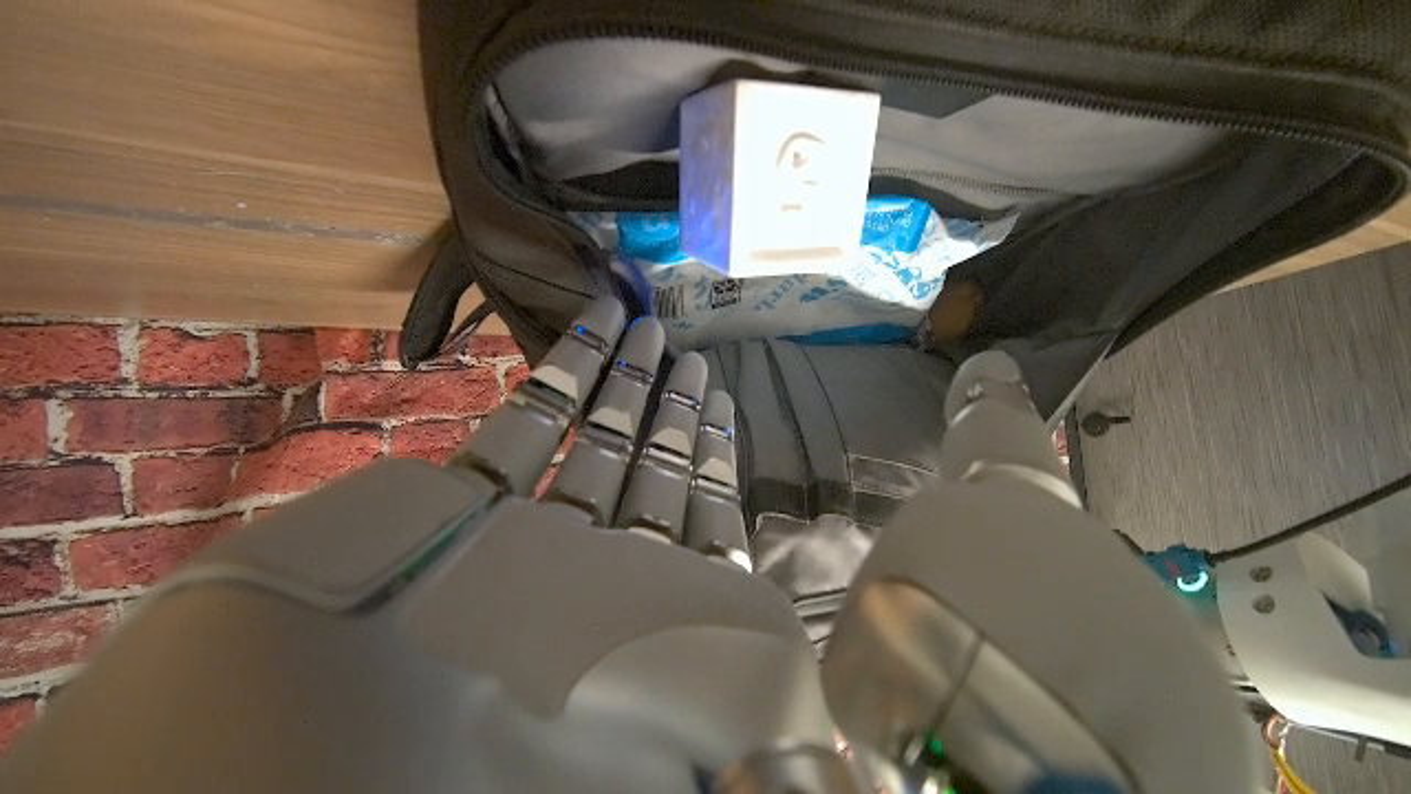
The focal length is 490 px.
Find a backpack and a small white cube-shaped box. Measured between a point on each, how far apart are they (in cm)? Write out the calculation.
Backpack: pixel (1202, 168), depth ≈ 19.9 cm
Small white cube-shaped box: pixel (777, 135), depth ≈ 16.2 cm
Difference across the image ≈ 17.8 cm
Depth difference = 19.9 - 16.2 = 3.7 cm
Total distance = √(difference across the image² + depth difference²) = √(17.8² + 3.7²) = 18.2 cm
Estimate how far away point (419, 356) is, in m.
0.441
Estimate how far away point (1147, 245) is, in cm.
23.5
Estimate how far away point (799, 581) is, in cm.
25.4
